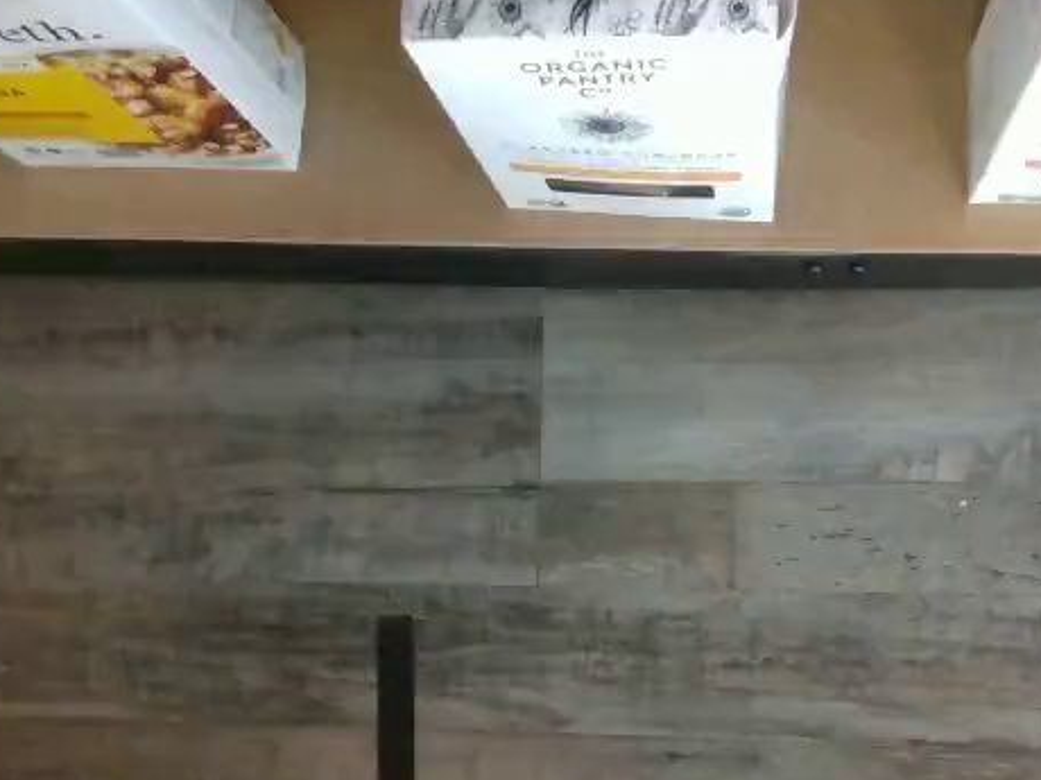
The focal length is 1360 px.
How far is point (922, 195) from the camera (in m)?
0.598
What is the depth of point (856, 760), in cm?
65.5
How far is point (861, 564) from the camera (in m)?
0.660
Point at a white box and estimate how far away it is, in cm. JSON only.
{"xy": [600, 98], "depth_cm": 46.9}
